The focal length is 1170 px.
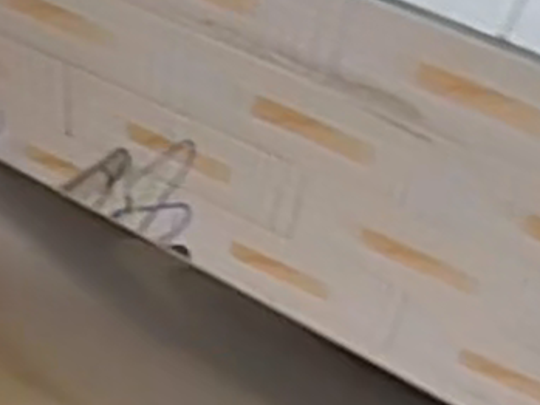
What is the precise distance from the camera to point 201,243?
1182 millimetres

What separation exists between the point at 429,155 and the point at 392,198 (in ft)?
0.248

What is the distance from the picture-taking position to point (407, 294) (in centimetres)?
116.7

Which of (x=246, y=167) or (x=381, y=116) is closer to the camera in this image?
(x=381, y=116)

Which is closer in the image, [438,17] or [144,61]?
[438,17]

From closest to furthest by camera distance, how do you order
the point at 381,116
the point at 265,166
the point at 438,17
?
the point at 438,17, the point at 381,116, the point at 265,166

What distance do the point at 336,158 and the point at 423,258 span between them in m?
0.137

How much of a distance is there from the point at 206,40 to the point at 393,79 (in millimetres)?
174

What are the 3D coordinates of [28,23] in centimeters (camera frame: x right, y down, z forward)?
(-23.7, -17.6, 113.2)

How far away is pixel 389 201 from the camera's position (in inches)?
42.86

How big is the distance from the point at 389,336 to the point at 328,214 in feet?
0.521

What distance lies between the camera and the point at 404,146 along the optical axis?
3.370ft

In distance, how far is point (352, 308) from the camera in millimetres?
1205

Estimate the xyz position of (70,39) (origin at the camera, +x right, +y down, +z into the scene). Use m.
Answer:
(-0.193, -0.158, 1.120)

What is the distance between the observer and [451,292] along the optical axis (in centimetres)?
114.4

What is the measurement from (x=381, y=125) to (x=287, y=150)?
0.111 meters

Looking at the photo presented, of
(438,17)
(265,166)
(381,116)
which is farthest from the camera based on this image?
(265,166)

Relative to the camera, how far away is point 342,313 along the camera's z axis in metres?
1.207

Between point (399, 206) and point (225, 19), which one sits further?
point (399, 206)

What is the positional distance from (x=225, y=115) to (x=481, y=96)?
0.258 meters

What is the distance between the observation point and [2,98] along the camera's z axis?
3.980ft

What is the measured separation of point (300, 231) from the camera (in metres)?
1.162

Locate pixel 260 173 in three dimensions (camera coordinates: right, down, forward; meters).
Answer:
(-0.009, -0.028, 1.129)
